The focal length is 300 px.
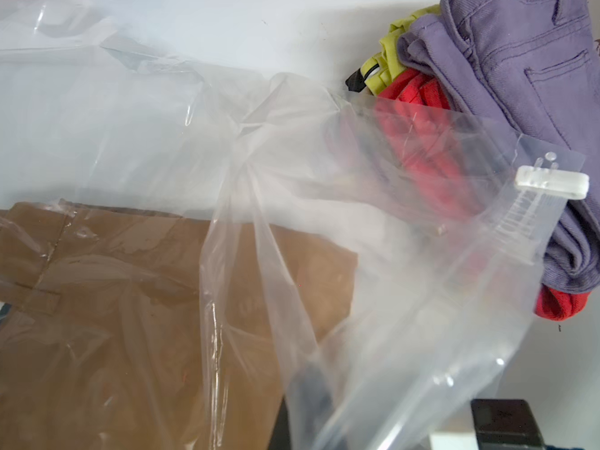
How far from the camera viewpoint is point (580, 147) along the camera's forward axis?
0.25 metres

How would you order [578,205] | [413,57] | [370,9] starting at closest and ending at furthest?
1. [578,205]
2. [413,57]
3. [370,9]

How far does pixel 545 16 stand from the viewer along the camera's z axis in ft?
0.90

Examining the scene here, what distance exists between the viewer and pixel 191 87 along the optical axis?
0.35m

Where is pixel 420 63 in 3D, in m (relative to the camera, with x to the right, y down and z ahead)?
(0.111, -0.140, 0.272)

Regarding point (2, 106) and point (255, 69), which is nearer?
point (2, 106)

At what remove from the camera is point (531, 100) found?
0.23m

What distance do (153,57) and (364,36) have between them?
0.31 m

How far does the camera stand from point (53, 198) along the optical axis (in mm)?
280

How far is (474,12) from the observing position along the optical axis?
23.8cm

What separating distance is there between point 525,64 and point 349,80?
19.0 cm

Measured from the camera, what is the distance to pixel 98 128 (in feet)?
1.03

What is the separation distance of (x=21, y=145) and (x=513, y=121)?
0.44 m

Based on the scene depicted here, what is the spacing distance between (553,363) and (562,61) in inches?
11.94

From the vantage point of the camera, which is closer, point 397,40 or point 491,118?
point 491,118

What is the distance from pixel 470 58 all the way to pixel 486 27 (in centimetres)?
2.3

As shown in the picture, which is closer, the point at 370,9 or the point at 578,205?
the point at 578,205

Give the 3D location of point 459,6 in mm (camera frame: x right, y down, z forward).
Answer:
(132, -169, 242)

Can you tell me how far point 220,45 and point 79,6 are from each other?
0.551 ft

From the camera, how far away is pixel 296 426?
2.88 inches

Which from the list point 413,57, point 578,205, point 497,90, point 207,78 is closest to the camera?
point 578,205

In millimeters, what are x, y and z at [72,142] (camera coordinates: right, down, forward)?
(-228, -78, 302)

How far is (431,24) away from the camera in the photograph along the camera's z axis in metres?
0.25
